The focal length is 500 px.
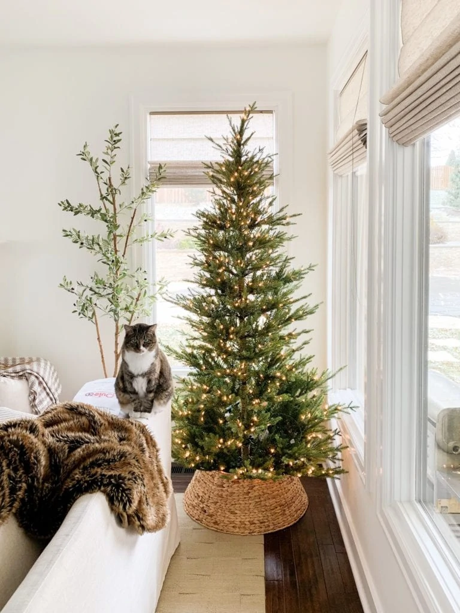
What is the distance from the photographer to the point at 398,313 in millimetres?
1761

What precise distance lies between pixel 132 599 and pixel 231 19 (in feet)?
9.52

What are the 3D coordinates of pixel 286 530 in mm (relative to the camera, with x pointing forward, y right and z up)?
(2564, 285, -1141)

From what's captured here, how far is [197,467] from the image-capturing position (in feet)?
8.23

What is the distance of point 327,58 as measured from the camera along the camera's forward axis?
323 centimetres

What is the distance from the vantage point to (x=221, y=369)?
2.45 m

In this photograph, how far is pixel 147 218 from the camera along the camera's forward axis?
10.5ft

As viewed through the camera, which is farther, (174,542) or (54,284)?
(54,284)

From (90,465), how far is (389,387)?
3.44 feet

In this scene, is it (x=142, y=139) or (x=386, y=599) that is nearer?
(x=386, y=599)

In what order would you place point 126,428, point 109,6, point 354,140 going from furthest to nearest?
point 109,6 → point 354,140 → point 126,428

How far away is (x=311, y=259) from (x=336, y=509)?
5.12ft

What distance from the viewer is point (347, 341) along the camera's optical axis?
293 cm

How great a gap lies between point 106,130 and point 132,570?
276cm

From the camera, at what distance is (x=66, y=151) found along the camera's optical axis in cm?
338

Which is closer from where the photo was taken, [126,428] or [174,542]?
[126,428]

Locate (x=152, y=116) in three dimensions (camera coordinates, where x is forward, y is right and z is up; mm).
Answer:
(3375, -519, 1274)

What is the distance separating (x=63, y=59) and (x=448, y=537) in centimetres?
342

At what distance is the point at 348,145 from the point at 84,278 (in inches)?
76.9

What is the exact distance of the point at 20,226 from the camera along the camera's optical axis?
3424mm

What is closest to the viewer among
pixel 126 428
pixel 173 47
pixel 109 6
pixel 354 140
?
pixel 126 428

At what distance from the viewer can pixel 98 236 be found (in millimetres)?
3059

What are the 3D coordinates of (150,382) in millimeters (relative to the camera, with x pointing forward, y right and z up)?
(2055, -326, -311)
